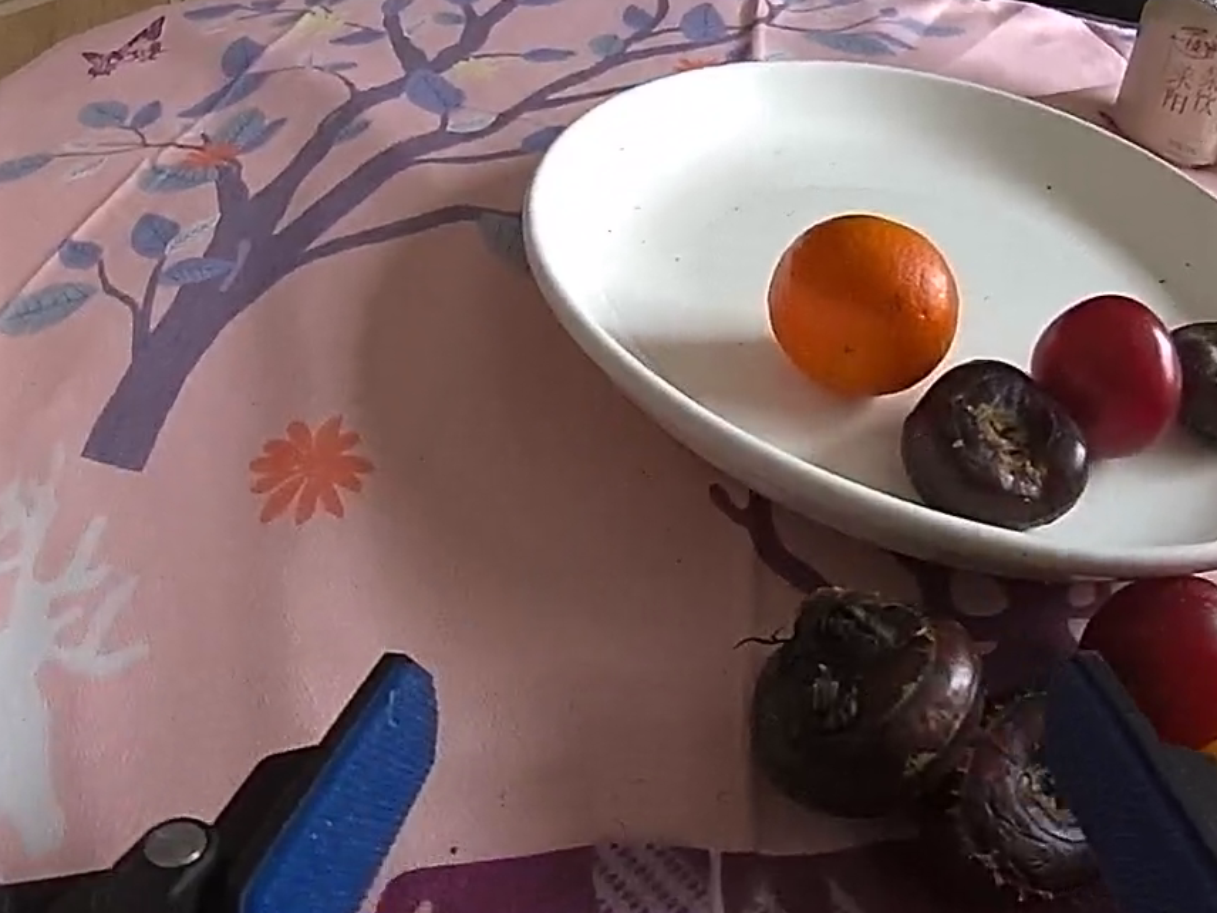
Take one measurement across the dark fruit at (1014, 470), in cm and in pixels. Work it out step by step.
Real size ≈ 4.0 cm
Endpoints: (924, 395), (1063, 512)
Apparent size = √((1063 - 924)² + (512 - 395)²) = 182 px
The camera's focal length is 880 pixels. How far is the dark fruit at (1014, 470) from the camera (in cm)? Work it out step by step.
Distance = focal length · real size / apparent size = 880 · 4.0 / 182 = 19.3 cm
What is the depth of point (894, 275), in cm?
19.5
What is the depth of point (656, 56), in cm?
39.7
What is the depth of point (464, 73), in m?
0.372
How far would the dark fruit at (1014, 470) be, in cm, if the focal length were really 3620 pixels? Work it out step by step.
Distance = focal length · real size / apparent size = 3620 · 4.0 / 182 = 79.6 cm
